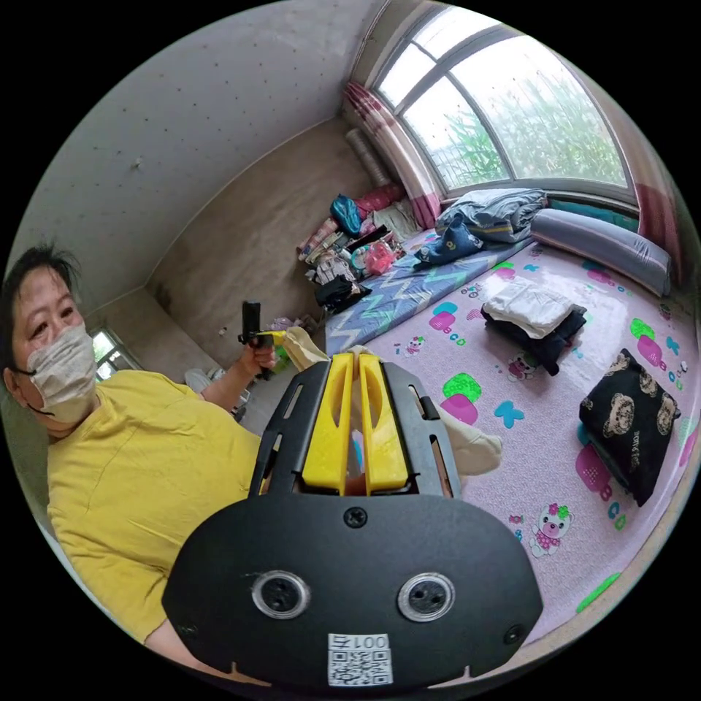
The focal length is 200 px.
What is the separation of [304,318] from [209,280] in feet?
6.111

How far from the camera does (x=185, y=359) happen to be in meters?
2.923

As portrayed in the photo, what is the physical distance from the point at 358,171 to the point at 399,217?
45.62 inches

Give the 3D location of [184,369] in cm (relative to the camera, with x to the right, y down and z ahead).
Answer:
(-286.7, 22.8, 280.4)

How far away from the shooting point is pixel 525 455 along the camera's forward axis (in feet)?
1.360

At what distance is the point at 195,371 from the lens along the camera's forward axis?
111.42 inches

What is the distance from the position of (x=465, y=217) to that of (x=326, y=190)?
2.424 m

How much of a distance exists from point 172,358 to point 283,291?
7.466 ft

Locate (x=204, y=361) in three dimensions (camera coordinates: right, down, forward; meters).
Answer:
(-2.807, 0.088, 3.310)

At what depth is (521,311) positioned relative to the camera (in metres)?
0.585

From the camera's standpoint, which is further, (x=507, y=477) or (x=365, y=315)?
(x=365, y=315)

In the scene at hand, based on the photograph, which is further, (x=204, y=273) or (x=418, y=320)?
(x=204, y=273)

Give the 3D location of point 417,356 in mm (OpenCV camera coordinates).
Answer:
(308, 1, 948)

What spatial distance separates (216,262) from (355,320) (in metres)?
2.986

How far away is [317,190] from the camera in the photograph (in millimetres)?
2579

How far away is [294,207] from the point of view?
265.4cm

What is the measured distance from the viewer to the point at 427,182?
6.317 ft

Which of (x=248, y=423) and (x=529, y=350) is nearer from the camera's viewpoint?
(x=529, y=350)

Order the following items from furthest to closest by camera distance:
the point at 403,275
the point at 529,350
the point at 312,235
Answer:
the point at 312,235 → the point at 403,275 → the point at 529,350

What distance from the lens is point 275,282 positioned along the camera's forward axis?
10.374 feet

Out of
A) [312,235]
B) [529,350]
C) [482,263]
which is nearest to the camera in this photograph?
[529,350]

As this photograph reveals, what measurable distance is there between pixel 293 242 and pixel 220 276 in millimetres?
1380

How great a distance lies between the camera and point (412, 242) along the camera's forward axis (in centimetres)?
219.9
